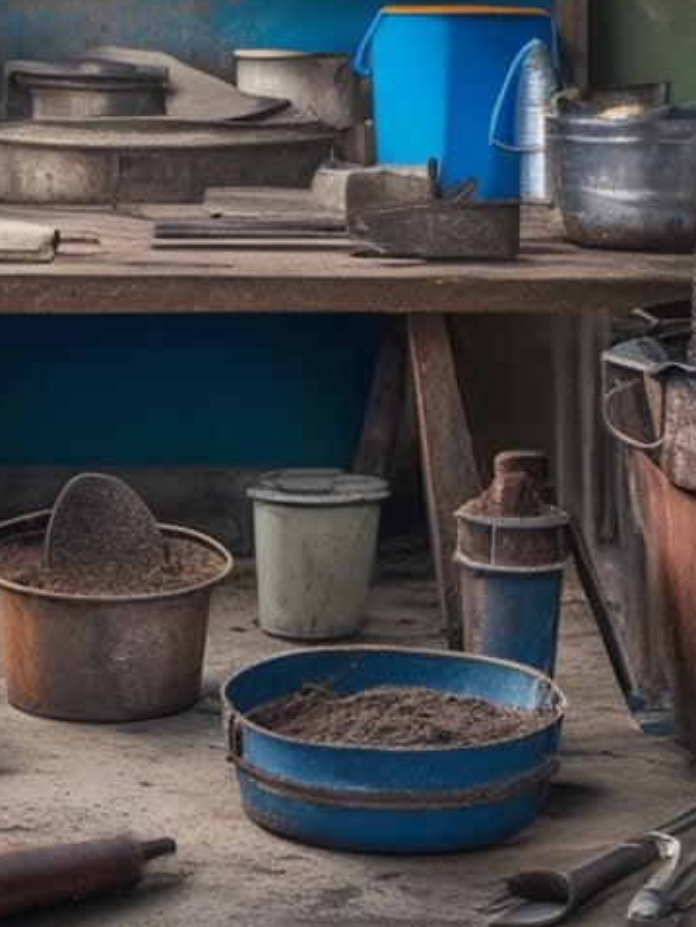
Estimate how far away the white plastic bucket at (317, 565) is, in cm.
388.9
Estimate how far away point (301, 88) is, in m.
5.54
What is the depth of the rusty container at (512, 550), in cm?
333.8
